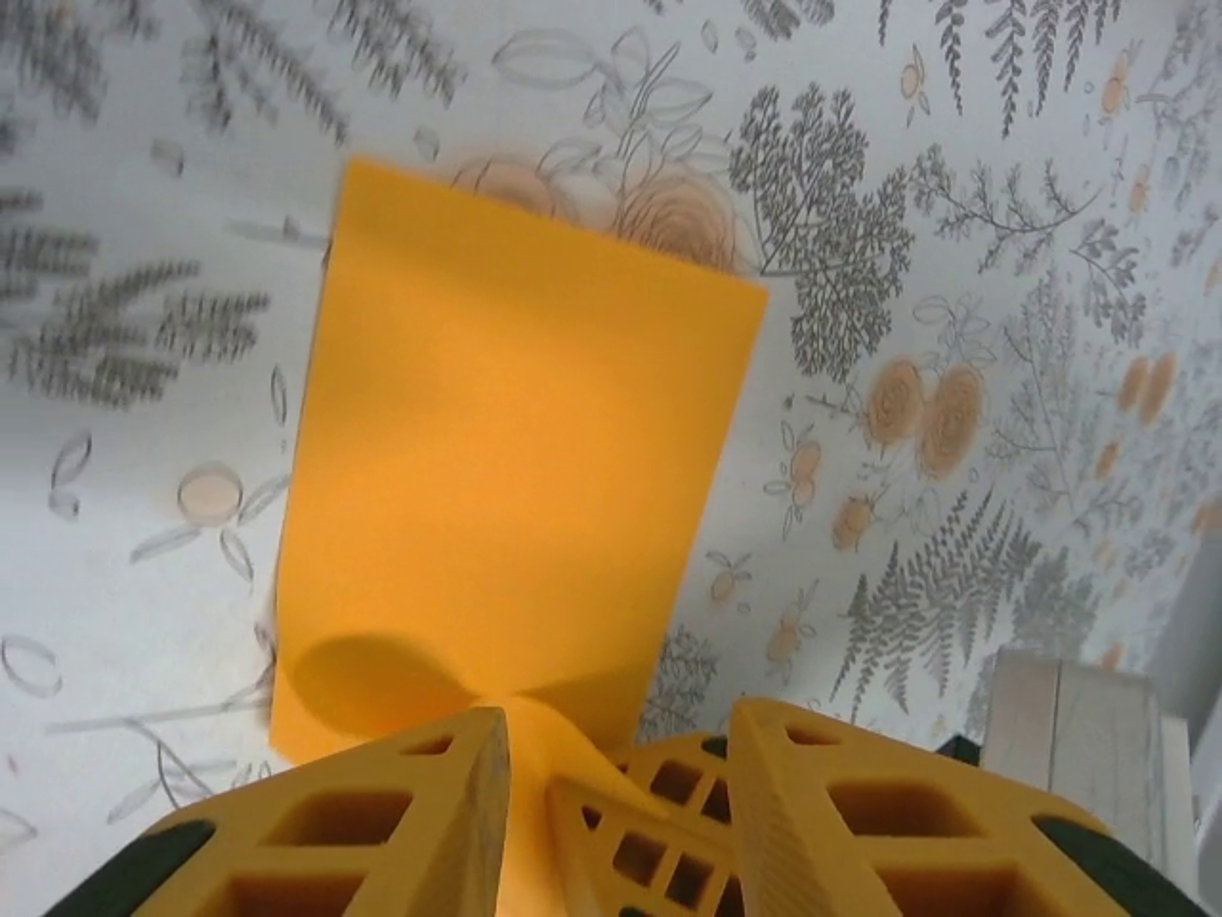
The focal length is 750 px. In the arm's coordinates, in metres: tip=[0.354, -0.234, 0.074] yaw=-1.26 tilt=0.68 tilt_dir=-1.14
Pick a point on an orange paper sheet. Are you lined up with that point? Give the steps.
Orange paper sheet: pixel (524, 383)
Where the gripper would land if lowered straight down: (403, 555)
Error right in the picture ≈ 0.027 m
Error up in the picture ≈ 0.028 m
Picture right, in the arm's axes = (cos(yaw), sin(yaw)) = (cos(-1.26), sin(-1.26)) = (0.306, -0.952)
Picture up, in the arm's axes = (-sin(yaw), cos(yaw)) = (0.952, 0.306)
Move = error right × picture right + error up × picture up = 0.027 × (0.306, -0.952) + 0.028 × (0.952, 0.306) = (0.035, -0.017) m
New position = tip + move = (0.354, -0.234) + (0.035, -0.017) = (0.389, -0.251) m
Distance to move = √(0.035² + (-0.017)²) = 0.039 m
Lined up (within 0.02 m)? 0.039 ≥ 0.02, so no
